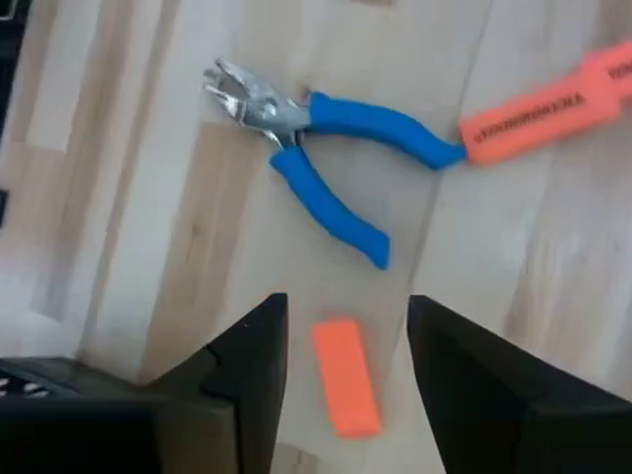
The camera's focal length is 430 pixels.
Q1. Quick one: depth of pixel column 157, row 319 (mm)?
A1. approximately 241 millimeters

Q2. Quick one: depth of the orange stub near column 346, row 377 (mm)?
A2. approximately 204 millimeters

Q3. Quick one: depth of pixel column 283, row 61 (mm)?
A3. approximately 227 millimeters

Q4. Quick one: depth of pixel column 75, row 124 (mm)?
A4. approximately 260 millimeters

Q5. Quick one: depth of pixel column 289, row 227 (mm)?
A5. approximately 223 millimeters

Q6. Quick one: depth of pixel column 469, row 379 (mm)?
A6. approximately 73 millimeters

